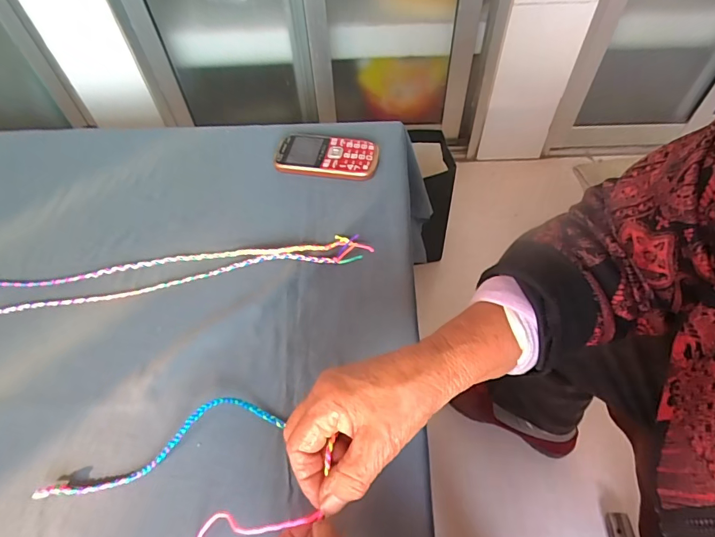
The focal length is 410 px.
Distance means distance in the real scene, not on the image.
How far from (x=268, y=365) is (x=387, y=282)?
14.1cm

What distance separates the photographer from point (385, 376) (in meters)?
0.26

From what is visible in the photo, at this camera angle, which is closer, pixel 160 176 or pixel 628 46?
pixel 160 176

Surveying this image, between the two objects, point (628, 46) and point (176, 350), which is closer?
point (176, 350)

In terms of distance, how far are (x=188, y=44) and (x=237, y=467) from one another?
3.571ft

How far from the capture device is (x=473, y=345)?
10.82 inches

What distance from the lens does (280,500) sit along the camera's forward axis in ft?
1.03

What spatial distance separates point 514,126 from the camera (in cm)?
119.0

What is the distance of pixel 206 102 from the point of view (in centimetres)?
110.2

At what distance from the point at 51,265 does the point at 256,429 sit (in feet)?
1.03

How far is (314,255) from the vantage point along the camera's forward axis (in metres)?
0.45

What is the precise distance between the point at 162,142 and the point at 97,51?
628 millimetres

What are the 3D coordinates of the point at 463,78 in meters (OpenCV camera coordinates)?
(0.297, -0.531, 1.159)

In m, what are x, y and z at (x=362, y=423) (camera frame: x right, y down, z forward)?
(0.003, 0.094, 0.252)

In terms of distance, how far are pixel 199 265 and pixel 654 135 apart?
1359mm

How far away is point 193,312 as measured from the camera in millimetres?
417

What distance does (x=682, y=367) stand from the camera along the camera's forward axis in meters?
0.27

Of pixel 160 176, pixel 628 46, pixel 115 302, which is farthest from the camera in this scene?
pixel 628 46

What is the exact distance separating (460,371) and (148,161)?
1.661 feet

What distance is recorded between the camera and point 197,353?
0.39 meters

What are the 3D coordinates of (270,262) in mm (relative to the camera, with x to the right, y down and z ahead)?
(-93, -7, 444)

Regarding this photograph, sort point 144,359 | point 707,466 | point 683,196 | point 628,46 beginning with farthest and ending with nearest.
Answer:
point 628,46 > point 144,359 > point 683,196 > point 707,466
